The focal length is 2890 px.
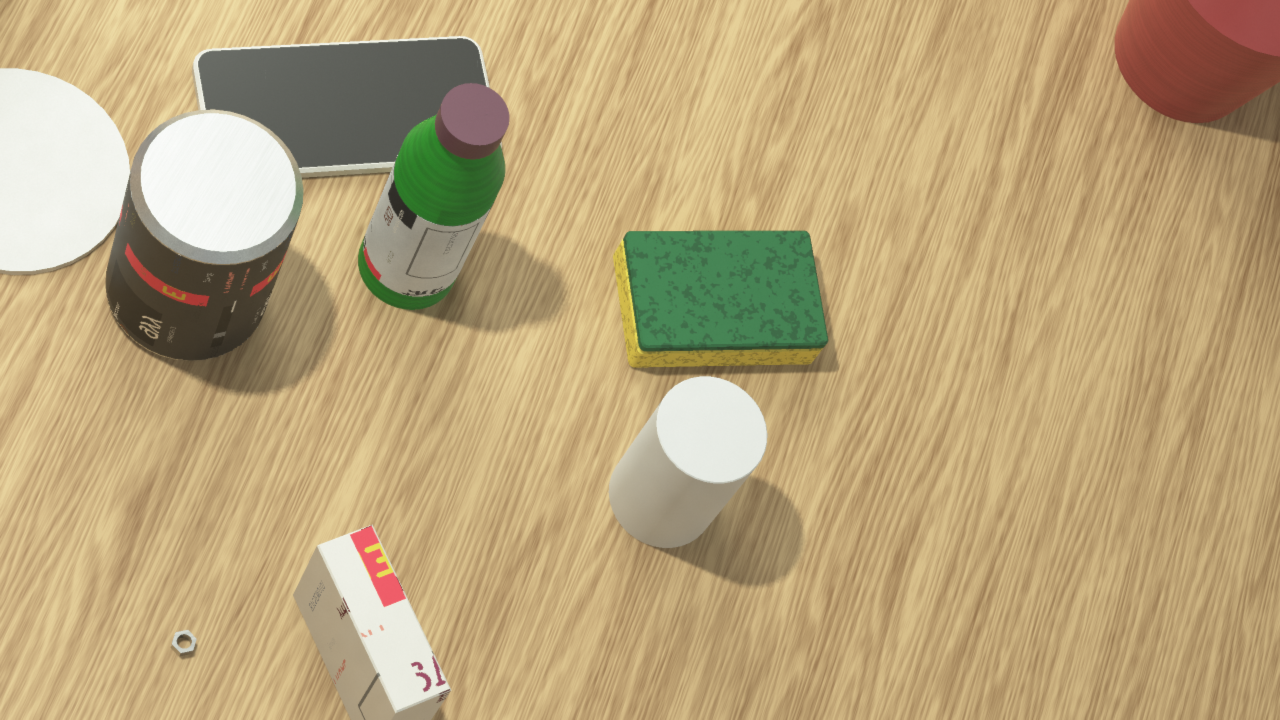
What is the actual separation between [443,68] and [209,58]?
0.372 ft

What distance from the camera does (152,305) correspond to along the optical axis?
126.5cm

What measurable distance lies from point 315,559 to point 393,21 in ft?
1.019

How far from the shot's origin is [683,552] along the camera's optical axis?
1339mm

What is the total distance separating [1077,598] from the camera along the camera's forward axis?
1385mm

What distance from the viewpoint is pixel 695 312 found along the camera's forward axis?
136.3 centimetres

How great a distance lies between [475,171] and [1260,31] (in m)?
0.427

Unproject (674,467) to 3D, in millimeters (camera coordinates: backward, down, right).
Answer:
(-1265, 47, 15)

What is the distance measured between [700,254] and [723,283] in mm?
18

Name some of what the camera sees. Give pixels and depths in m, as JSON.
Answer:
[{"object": "bottle", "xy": [436, 200], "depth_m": 1.257}, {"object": "nut", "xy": [188, 637], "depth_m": 1.255}]

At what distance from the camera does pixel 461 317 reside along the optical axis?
135.7 centimetres

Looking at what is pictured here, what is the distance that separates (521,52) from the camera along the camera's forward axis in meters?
1.426

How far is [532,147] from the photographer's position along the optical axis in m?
1.405

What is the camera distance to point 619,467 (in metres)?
1.328

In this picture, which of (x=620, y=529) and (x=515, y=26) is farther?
(x=515, y=26)

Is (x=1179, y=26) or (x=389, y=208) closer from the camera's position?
(x=389, y=208)

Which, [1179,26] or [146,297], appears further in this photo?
[1179,26]

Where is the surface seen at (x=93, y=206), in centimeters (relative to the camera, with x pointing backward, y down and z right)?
(-132.5, -7.1, -25.1)
